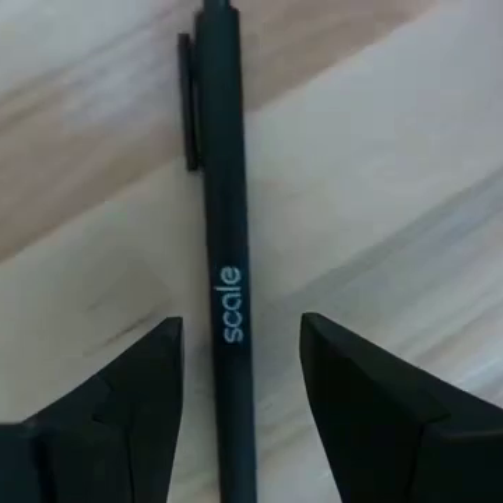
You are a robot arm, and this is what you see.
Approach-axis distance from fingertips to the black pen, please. 1.3 centimetres
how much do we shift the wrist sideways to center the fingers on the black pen left by 0.8 centimetres
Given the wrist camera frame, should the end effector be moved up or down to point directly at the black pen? up
